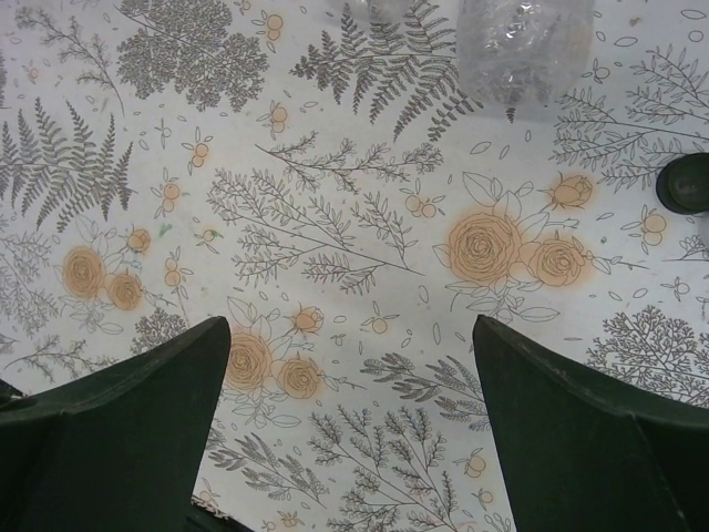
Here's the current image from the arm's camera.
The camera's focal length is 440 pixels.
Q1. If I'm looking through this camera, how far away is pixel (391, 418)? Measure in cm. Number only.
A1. 26.9

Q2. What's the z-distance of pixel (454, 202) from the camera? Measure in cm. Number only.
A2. 25.5

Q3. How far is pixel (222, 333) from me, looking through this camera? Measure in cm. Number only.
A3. 14.1

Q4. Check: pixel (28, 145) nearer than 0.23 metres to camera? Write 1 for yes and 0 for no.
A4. 0

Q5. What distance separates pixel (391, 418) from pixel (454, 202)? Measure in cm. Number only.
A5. 13.7

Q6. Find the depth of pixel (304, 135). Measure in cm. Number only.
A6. 27.7

